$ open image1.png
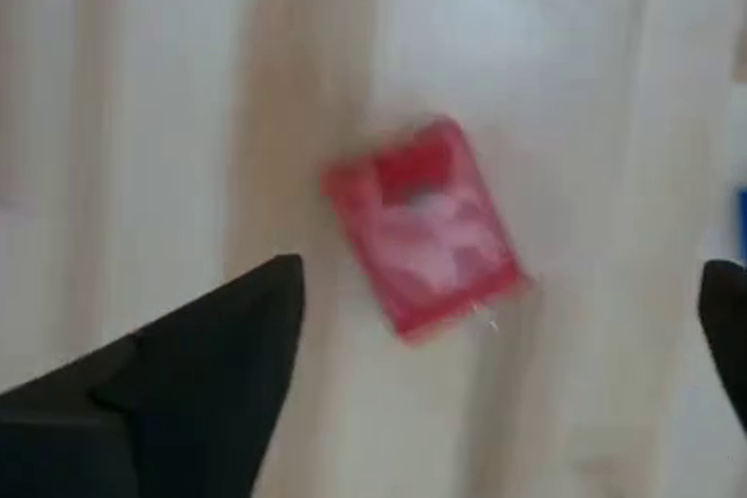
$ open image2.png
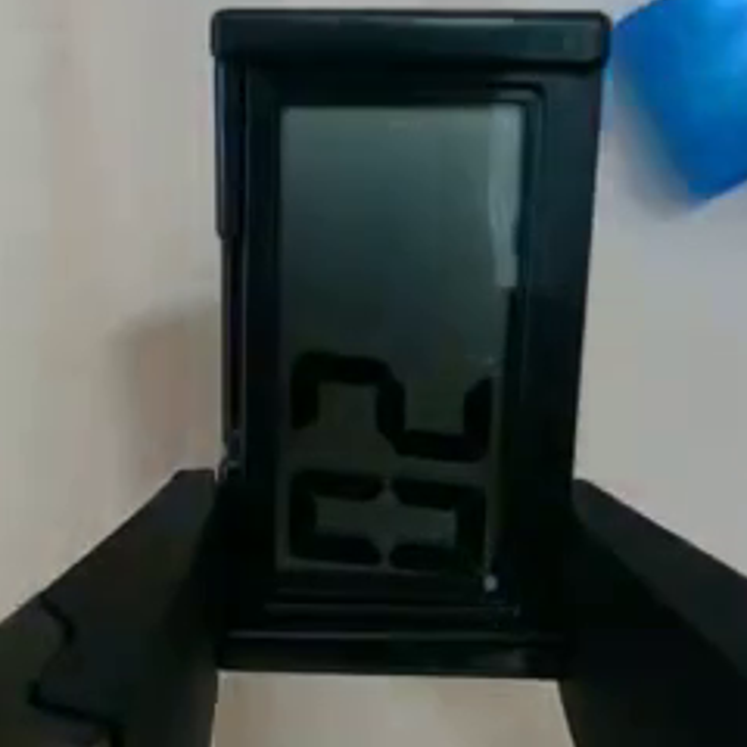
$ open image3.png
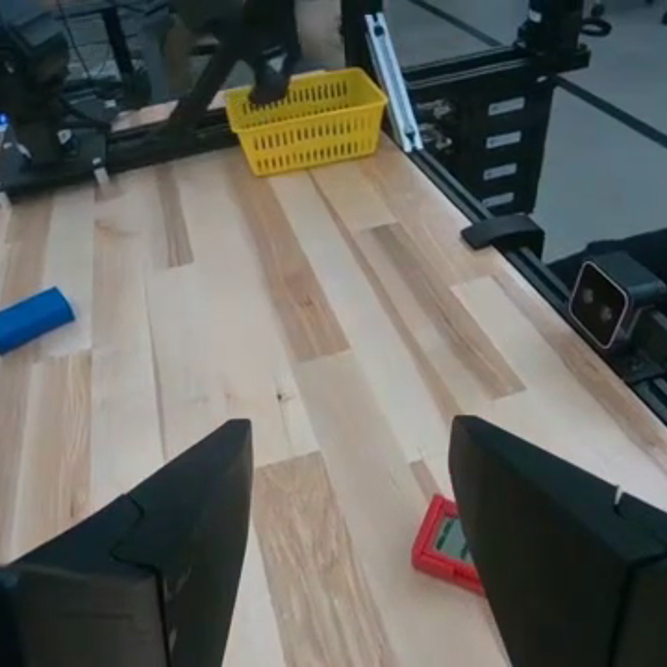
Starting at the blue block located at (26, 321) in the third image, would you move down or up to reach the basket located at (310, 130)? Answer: up
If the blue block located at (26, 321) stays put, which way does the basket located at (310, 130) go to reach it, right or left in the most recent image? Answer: left
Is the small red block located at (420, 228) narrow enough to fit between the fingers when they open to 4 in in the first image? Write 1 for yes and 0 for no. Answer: 1
